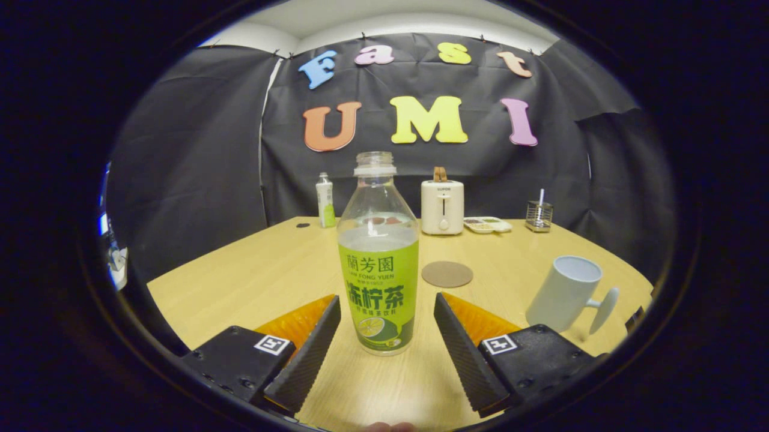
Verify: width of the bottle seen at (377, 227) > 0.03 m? yes
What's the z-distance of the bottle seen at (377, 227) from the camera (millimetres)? 115 mm
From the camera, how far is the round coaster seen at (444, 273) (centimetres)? 31.4 cm
